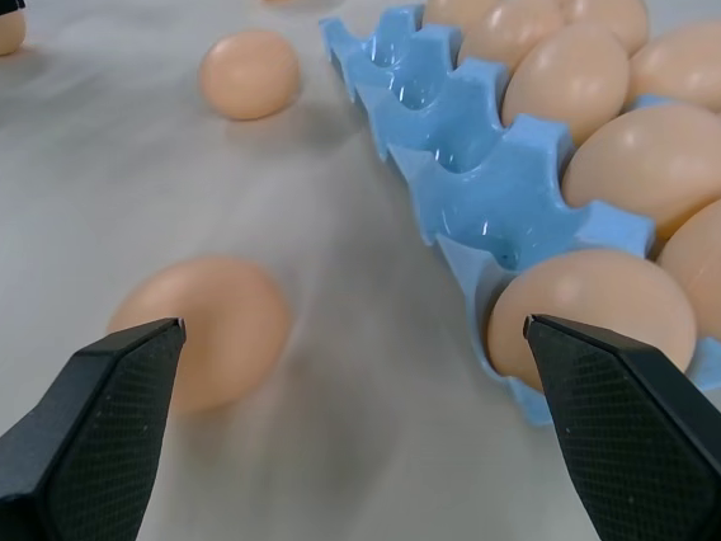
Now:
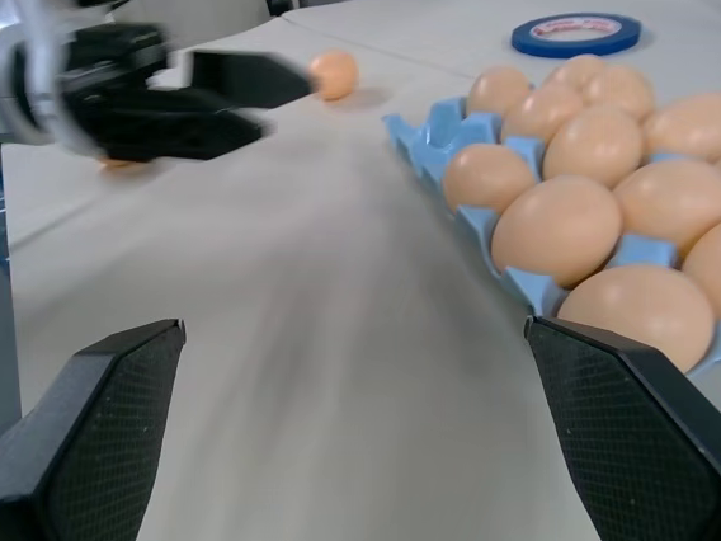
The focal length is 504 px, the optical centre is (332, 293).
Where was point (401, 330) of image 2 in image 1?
[300, 304]
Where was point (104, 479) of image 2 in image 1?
on the gripper
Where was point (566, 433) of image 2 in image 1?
on the gripper
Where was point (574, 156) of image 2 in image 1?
[543, 91]
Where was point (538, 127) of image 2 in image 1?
[505, 48]
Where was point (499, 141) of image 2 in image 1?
[455, 63]
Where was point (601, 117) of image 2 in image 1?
[583, 41]
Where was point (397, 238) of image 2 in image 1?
[317, 178]
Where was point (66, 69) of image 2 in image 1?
out of view
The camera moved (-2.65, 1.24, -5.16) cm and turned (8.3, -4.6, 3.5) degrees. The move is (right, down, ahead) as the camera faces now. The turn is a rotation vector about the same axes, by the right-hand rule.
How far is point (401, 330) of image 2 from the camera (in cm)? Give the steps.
In image 1: (300, 304)
Lens distortion: small
Corrected for the turn = (300, 304) rotated by (-8.3, 4.6, -3.5) degrees = (343, 378)
Shift in x = 343 - 401 = -58 px
Pixels from centre = 343 - 332 = 11 px
Depth = (focal length * move right - pixels from centre * move ahead) / shift = (504 * (-2.65) - 11 * (-5.16)) / (-58) = (-1335.6 - (-56.76)) / (-58) = -1278.84 / (-58) = 22.0 cm
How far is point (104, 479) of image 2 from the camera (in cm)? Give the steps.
In image 1: it moves with the camera, so can't triangulate
Estimated depth: about 6.6 cm
